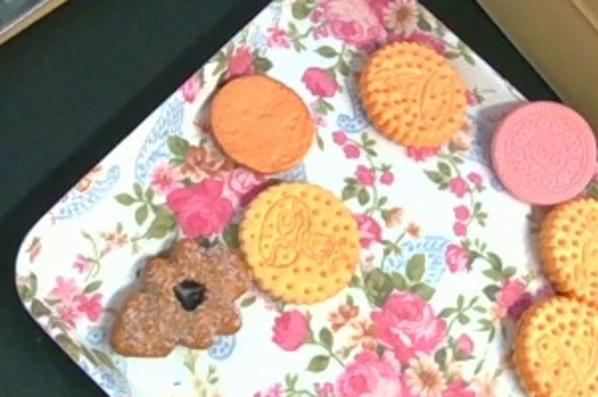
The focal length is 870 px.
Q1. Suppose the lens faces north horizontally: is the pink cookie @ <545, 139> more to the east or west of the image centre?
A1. east

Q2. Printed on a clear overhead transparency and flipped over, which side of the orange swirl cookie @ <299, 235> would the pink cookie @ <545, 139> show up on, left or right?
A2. left

